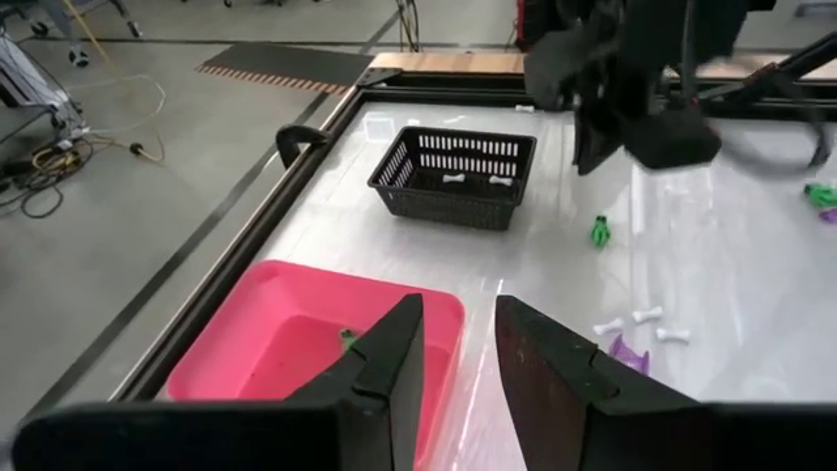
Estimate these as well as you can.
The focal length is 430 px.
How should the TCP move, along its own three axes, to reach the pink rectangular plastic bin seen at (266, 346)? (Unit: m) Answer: 0.147 m to the left, 0.158 m down and 0.218 m forward
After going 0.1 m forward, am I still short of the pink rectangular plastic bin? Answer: yep
